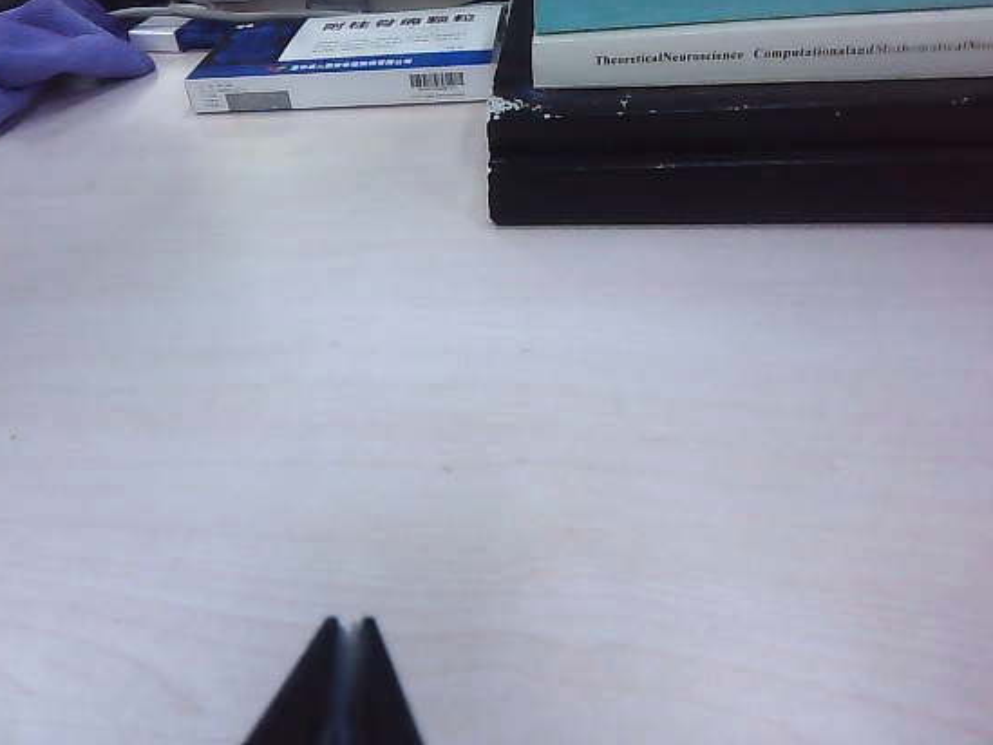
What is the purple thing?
Crumpled purple material, possibly a glove
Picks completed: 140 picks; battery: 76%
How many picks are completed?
140 picks have been completed.
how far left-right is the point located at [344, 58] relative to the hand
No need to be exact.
2 inches to the left
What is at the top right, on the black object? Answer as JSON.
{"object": "book"}
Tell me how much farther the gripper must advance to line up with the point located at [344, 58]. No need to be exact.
17 inches
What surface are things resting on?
They are on a pale tabletop with a faint wood grain.
